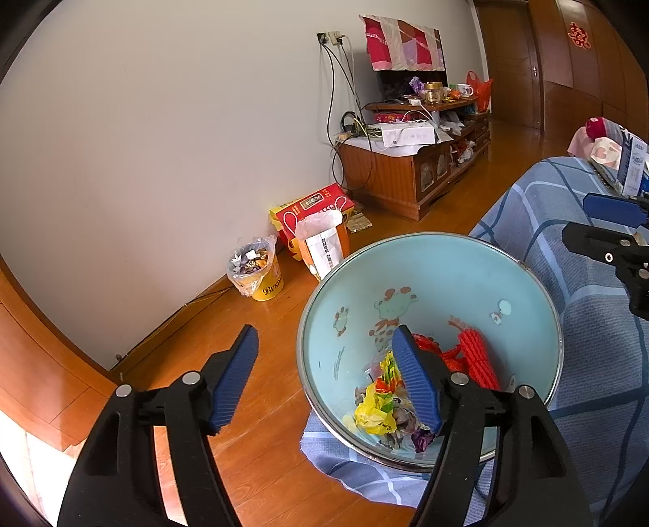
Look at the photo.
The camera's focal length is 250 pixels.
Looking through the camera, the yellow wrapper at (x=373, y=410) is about twenty-three centimetres away.
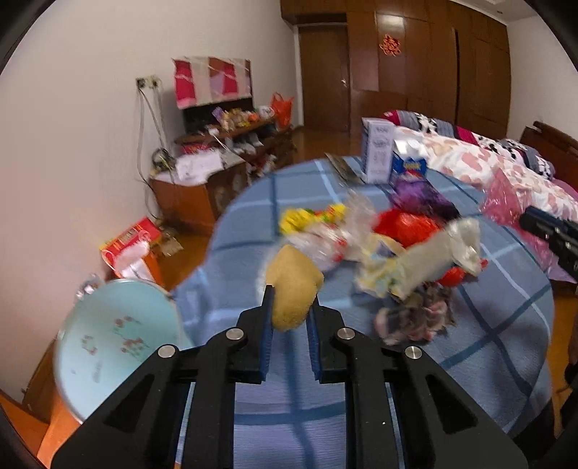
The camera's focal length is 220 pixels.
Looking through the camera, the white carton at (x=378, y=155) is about forty centimetres away.
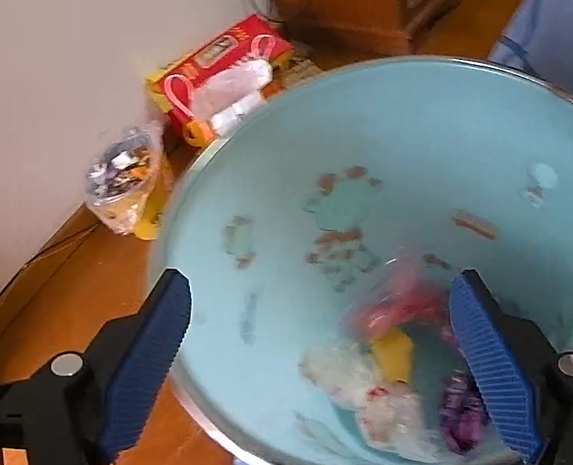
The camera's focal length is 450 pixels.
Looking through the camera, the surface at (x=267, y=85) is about ninety-five centimetres away.
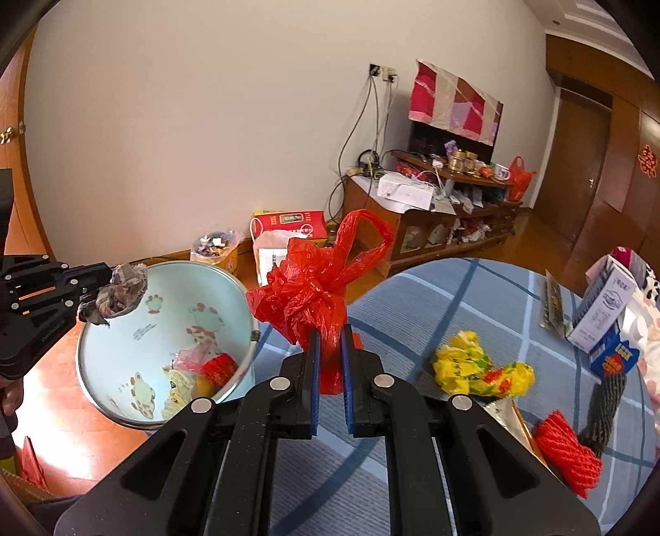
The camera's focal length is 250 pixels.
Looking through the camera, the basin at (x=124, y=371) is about twenty-five centimetres away.
